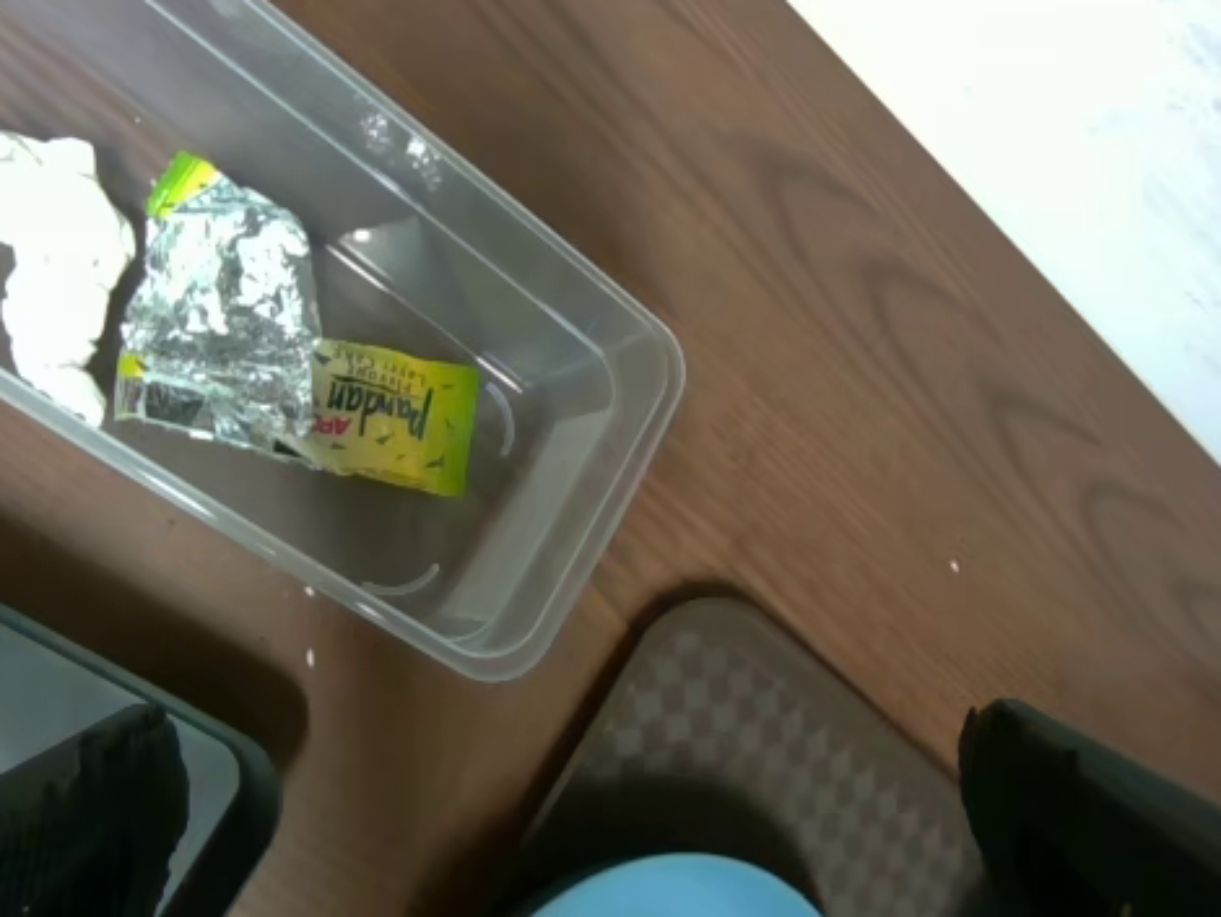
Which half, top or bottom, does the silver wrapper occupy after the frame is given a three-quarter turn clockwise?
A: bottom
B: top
A
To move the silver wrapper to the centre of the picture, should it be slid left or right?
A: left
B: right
B
